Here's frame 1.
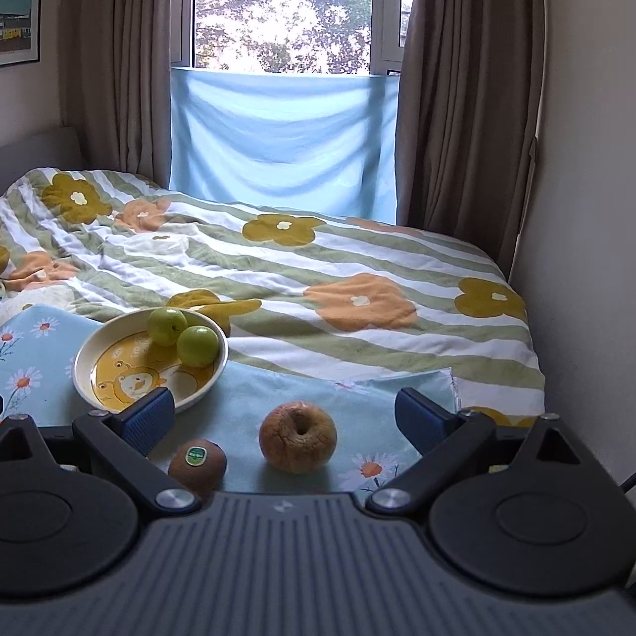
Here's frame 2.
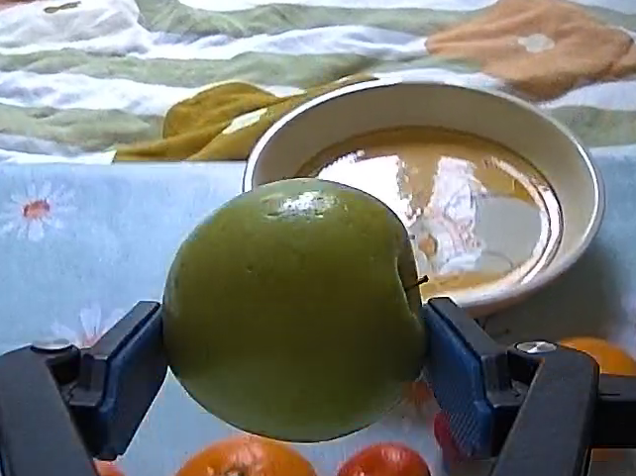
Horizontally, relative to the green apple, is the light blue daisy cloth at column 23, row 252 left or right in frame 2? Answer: left
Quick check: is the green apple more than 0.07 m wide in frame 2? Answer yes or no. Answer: no
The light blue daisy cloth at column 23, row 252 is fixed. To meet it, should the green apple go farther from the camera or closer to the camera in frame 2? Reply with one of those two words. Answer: farther
